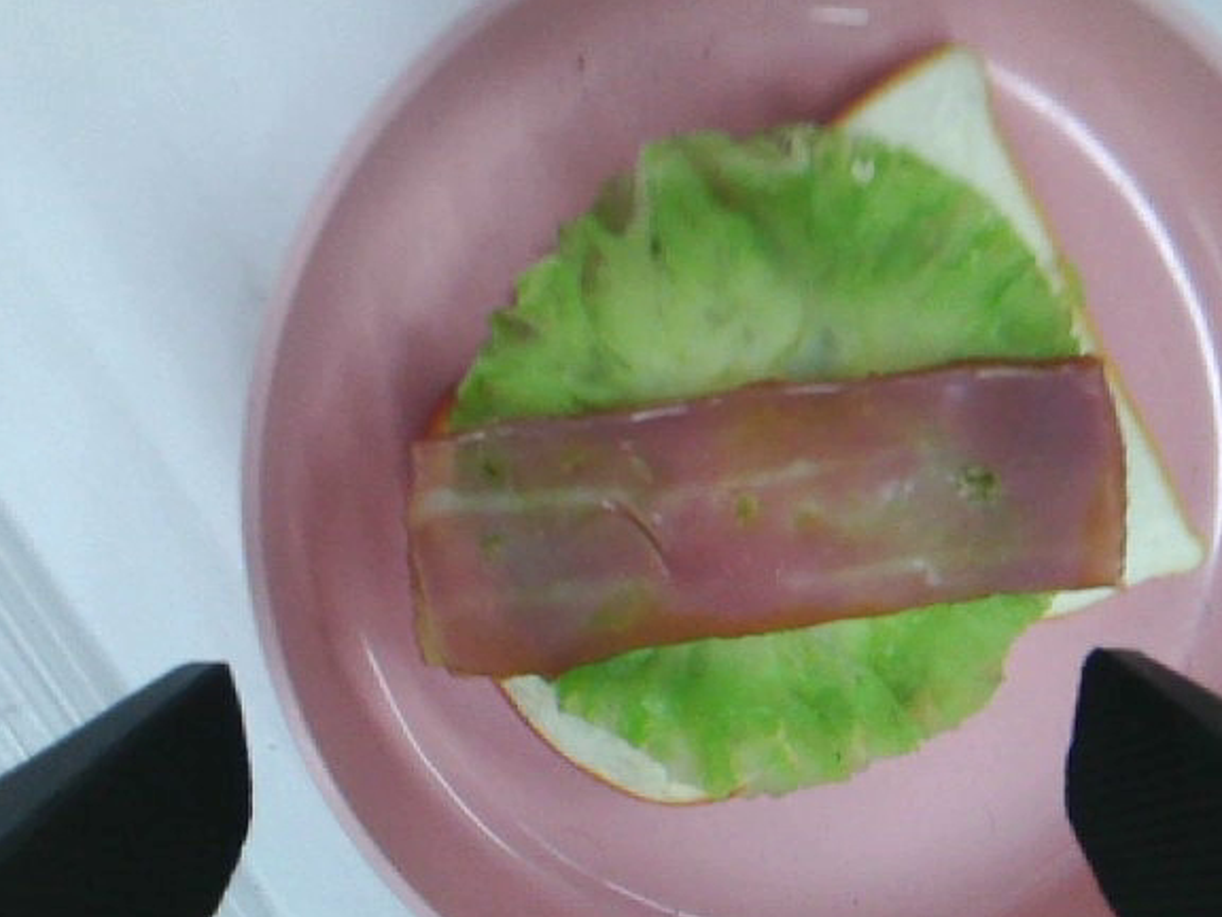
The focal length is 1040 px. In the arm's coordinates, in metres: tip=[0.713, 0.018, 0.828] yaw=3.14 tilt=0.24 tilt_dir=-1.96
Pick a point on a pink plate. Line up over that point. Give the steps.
Pink plate: pixel (928, 881)
Where the gripper would land: (617, 587)
Error right in the picture ≈ 0.070 m
Error up in the picture ≈ -0.073 m
Picture right, in the arm's axes = (cos(yaw), sin(yaw)) = (cos(3.14), sin(3.14)) = (-1.000, 0.002)
Picture up, in the arm's axes = (-sin(yaw), cos(yaw)) = (-0.002, -1.000)
Move = error right × picture right + error up × picture up = 0.070 × (-1.000, 0.002) + (-0.073) × (-0.002, -1.000) = (-0.070, 0.073) m
New position = tip + move = (0.713, 0.018) + (-0.070, 0.073) = (0.643, 0.091) m
Distance to move = √((-0.070)² + 0.073²) = 0.101 m
Lined up to begin with (within 0.02 m)? 0.101 ≥ 0.02, so no
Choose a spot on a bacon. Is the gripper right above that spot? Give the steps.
Bacon: pixel (762, 506)
Where the gripper would land: (617, 587)
Error right in the picture ≈ 0.025 m
Error up in the picture ≈ 0.015 m
Picture right, in the arm's axes = (cos(yaw), sin(yaw)) = (cos(3.14), sin(3.14)) = (-1.000, 0.002)
Picture up, in the arm's axes = (-sin(yaw), cos(yaw)) = (-0.002, -1.000)
Move = error right × picture right + error up × picture up = 0.025 × (-1.000, 0.002) + 0.015 × (-0.002, -1.000) = (-0.025, -0.015) m
New position = tip + move = (0.713, 0.018) + (-0.025, -0.015) = (0.688, 0.003) m
Distance to move = √((-0.025)² + (-0.015)²) = 0.029 m
Lined up (within 0.02 m)? 0.029 ≥ 0.02, so no
